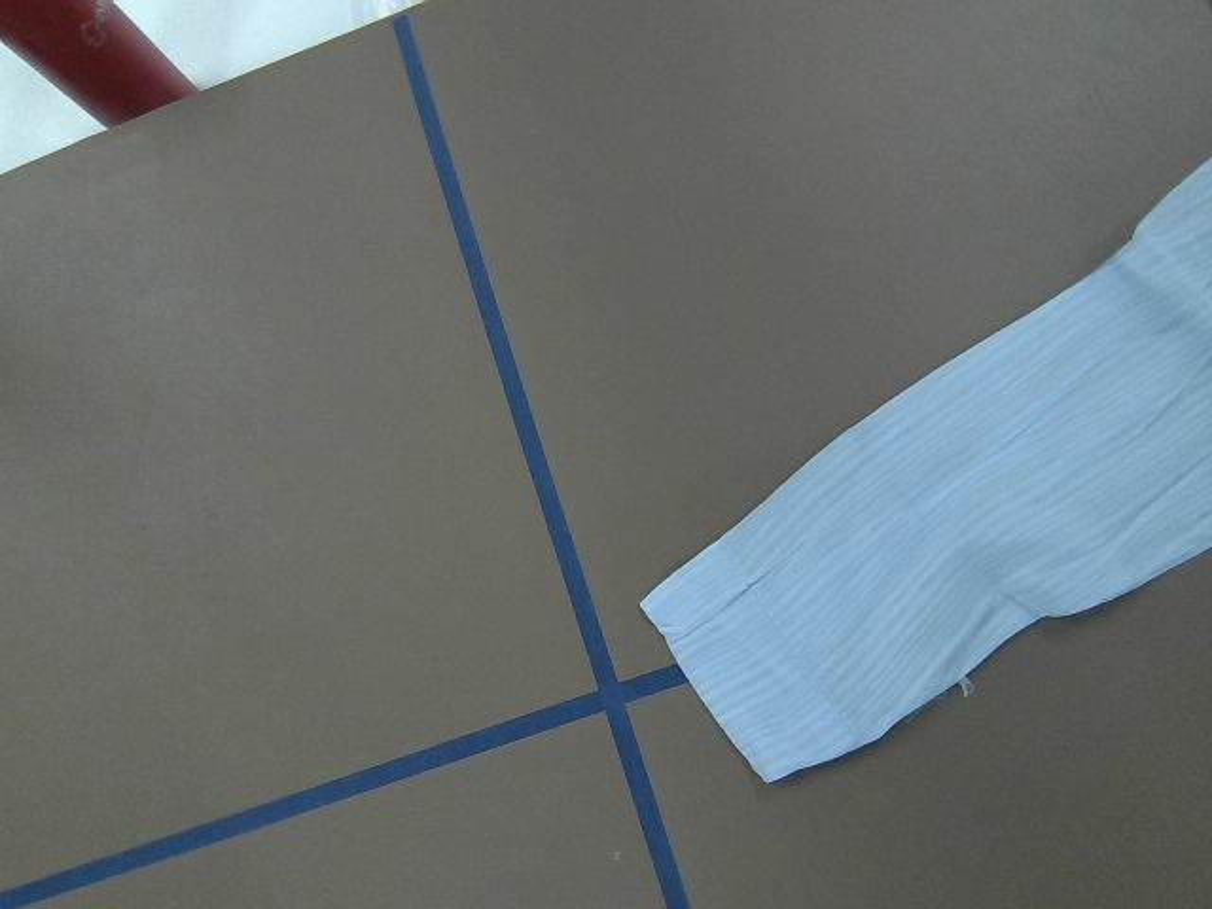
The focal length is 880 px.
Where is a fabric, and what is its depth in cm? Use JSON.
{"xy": [1033, 481], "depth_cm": 40.5}
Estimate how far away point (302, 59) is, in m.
0.50
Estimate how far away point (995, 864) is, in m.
0.38
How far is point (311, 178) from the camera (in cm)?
48.7
